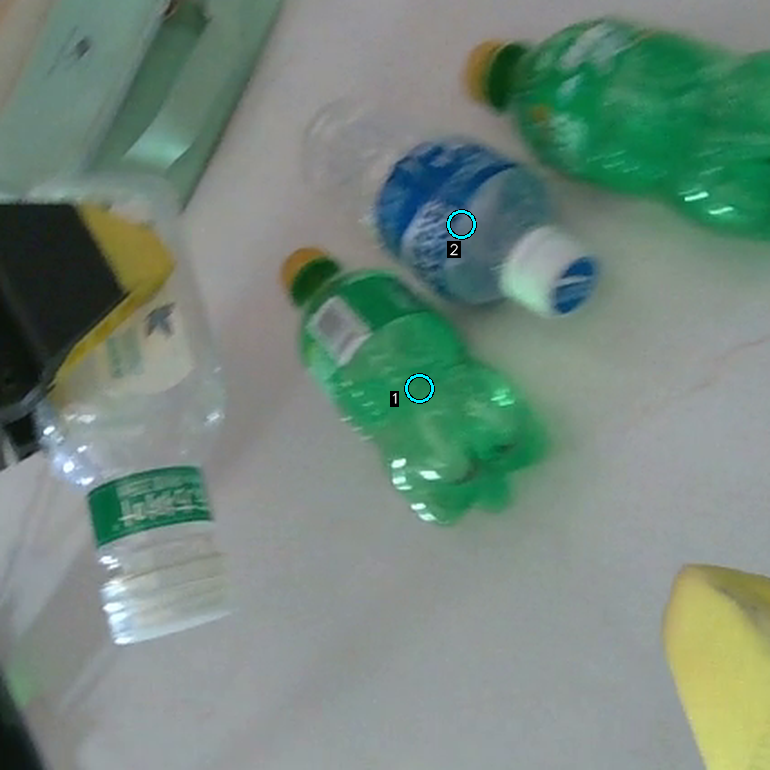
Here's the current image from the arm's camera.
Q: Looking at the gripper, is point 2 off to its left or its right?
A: right
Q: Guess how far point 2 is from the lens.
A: 279 mm
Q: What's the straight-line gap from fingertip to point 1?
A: 177 mm
